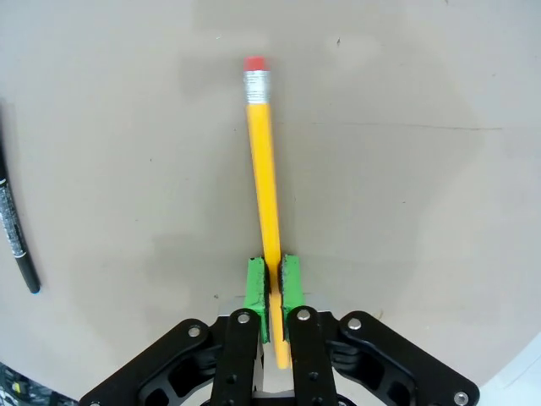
### Which one is closer up, point (215,156) or point (391,281)? Answer in a sentence.
Of point (391,281) and point (215,156), the one nearer the lens is point (215,156).

### I'm trying to figure out if point (137,309) or point (134,162) is closer to the camera. Which? Answer in a sentence.
Measured from the camera, the closer of point (137,309) and point (134,162) is point (134,162).

### How far apart are point (134,162) and point (170,288) in real space, point to point? A rough figure will do. Answer in a sentence.
Point (134,162) and point (170,288) are 7 centimetres apart.

